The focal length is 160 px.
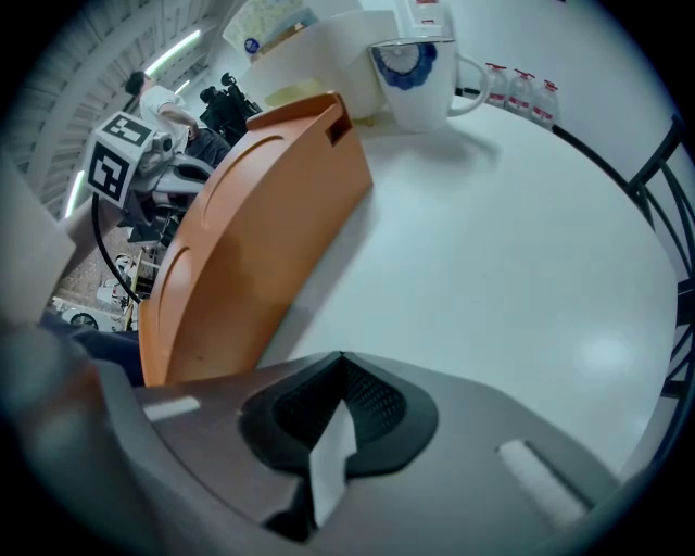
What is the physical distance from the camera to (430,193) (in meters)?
0.118

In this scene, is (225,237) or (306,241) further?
(306,241)

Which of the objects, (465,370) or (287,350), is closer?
(465,370)

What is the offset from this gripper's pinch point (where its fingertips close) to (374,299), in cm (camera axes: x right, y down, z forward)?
(2.6, -3.8, 0.6)

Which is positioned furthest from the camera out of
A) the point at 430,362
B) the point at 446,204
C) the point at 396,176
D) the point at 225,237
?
the point at 396,176

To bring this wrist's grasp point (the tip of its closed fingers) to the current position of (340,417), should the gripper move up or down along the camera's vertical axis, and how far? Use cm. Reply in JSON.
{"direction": "down", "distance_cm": 5.6}

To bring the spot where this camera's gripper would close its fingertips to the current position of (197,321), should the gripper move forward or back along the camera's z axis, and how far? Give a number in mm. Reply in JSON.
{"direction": "back", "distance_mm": 35}

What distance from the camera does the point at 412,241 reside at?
0.373 feet

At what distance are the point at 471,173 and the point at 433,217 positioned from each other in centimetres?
6.5

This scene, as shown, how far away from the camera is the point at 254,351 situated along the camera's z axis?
118 millimetres

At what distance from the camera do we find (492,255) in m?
0.092

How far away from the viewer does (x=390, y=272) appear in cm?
11.4

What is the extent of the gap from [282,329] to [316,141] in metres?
0.139

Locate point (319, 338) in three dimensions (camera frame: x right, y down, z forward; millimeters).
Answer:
(-20, 46, 118)

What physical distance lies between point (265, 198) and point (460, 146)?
0.188m

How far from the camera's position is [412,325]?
100 millimetres

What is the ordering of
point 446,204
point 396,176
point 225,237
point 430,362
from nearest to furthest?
point 225,237 → point 430,362 → point 446,204 → point 396,176

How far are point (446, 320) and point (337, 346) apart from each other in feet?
0.251

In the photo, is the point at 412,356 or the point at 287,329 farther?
the point at 287,329

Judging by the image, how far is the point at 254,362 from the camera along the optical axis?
0.402 ft

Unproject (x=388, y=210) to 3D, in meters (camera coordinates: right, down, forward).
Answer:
(0.034, -0.055, 0.127)

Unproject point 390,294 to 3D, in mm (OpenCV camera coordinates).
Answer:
(30, 12, 110)

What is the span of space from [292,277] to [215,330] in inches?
2.51

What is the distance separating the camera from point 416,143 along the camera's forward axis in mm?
136

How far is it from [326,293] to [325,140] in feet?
0.350

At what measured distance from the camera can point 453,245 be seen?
10.3 cm

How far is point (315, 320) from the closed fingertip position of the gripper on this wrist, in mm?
30
